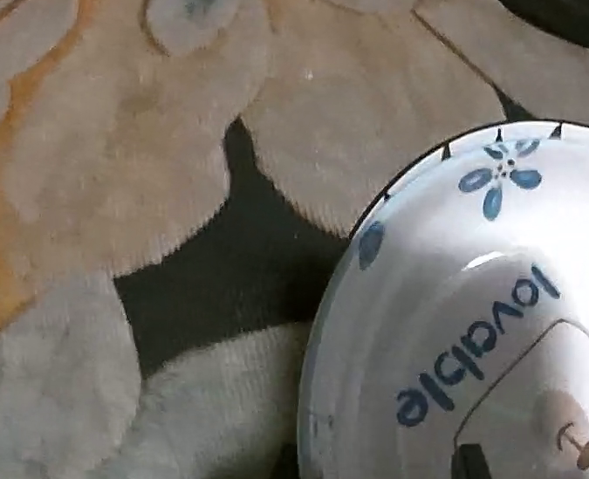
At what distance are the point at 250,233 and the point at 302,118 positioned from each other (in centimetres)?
5.2

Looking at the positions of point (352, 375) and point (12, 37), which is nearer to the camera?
point (352, 375)

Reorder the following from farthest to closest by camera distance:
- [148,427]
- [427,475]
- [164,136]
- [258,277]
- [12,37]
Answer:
[12,37] → [164,136] → [258,277] → [148,427] → [427,475]

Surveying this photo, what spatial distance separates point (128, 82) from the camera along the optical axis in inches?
8.09

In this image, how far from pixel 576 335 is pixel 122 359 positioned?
0.467 feet

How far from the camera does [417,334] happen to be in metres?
0.139

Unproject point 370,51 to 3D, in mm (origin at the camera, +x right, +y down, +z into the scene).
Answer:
(30, -82, 222)

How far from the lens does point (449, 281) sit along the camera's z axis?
0.148 m

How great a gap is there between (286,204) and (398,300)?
6.4 centimetres

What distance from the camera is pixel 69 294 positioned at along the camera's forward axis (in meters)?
0.168

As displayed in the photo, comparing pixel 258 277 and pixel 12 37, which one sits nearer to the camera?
pixel 258 277

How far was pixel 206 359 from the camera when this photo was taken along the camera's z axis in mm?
162

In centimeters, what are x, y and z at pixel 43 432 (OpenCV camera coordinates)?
(-8.1, 5.6, 14.9)

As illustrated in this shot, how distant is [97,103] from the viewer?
7.89 inches

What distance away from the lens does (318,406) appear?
11.0 centimetres

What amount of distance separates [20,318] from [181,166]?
0.251 feet

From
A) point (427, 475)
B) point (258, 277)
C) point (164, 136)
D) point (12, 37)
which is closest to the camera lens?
point (427, 475)

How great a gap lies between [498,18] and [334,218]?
147 mm

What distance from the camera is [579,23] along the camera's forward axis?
229mm

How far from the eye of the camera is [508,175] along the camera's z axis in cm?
15.0

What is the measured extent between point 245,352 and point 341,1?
6.52 inches

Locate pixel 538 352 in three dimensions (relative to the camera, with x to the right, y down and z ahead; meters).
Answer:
(0.072, 0.032, 0.146)
